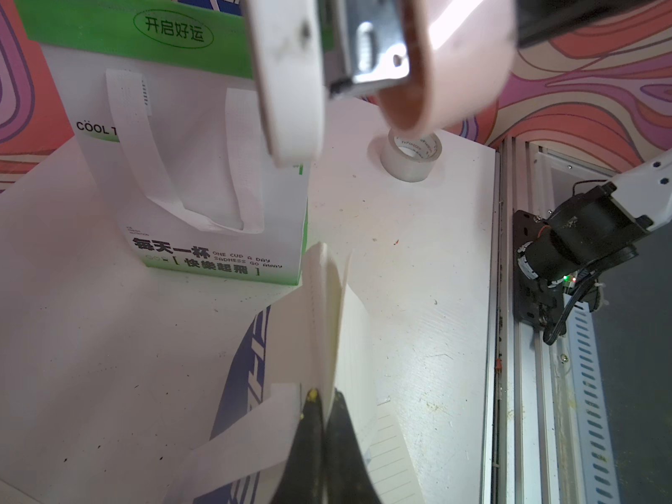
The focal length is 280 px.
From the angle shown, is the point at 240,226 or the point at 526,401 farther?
the point at 526,401

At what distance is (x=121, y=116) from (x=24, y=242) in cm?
30.5

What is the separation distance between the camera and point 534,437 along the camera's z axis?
0.35m

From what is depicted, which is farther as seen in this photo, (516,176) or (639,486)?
(516,176)

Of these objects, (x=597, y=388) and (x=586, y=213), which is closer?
(x=586, y=213)

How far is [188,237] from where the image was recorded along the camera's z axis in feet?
0.99

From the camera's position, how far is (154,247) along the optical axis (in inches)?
12.58

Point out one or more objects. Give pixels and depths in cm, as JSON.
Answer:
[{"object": "tape roll", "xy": [411, 157], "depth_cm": 48.7}]

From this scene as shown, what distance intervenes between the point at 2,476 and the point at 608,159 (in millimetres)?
1022

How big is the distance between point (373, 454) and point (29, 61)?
66.4 centimetres

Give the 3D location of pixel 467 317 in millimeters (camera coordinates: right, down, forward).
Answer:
(185, 86, 412)

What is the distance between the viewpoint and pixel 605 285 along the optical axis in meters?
0.48

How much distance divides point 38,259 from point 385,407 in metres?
0.47

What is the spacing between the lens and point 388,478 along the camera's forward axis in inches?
11.96

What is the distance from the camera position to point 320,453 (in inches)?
2.75

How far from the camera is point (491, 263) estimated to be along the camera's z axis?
0.47m

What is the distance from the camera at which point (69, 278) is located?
33.6 cm

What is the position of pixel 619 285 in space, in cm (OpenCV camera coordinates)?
(46.0, 5.1, 48.7)
